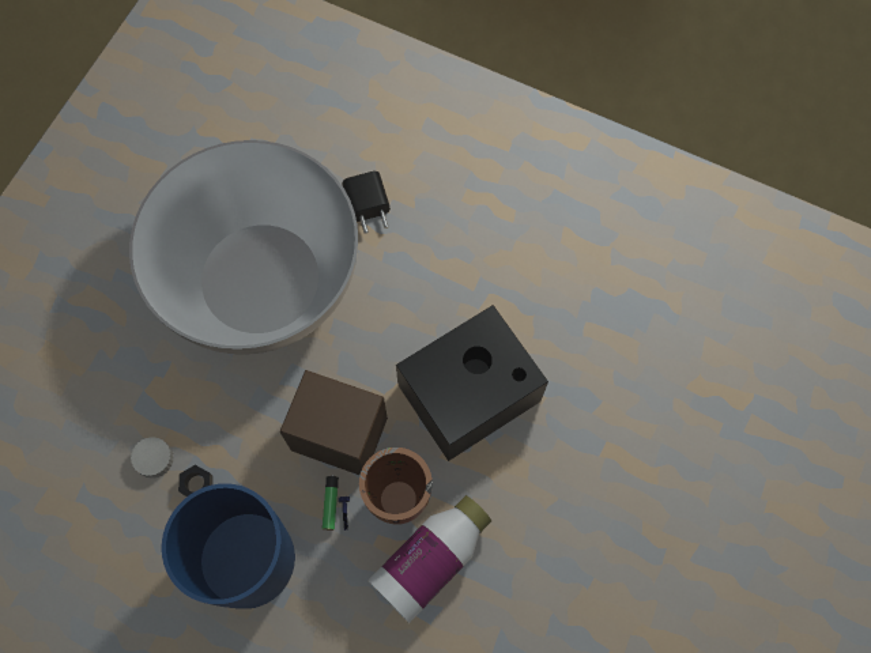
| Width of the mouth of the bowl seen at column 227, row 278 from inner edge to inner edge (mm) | 184 mm |
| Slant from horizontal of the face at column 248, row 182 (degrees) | 61° |
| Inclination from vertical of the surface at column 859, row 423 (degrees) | 90° |
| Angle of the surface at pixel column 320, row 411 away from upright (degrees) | 90° |
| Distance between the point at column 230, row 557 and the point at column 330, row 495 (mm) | 95 mm |
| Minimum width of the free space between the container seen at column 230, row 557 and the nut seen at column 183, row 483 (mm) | 24 mm |
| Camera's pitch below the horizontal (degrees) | 71° |
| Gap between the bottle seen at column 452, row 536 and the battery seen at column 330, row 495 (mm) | 53 mm |
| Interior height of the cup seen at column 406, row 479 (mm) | 73 mm |
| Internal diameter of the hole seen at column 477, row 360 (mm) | 24 mm |
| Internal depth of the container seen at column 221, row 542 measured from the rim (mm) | 103 mm |
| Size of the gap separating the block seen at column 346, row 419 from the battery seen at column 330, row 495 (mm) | 8 mm |
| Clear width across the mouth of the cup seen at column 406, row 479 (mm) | 47 mm |
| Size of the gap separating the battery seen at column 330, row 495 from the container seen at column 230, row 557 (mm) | 26 mm |
